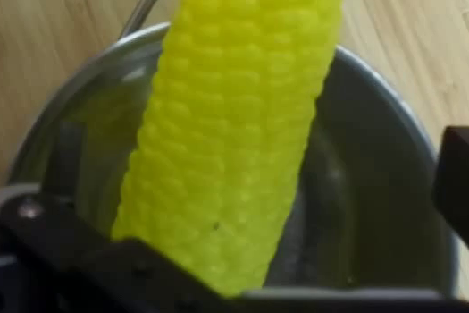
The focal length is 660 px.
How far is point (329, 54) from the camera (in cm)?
14.2
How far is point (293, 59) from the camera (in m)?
0.135
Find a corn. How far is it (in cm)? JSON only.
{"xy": [250, 38], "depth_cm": 13.2}
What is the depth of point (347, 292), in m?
0.098
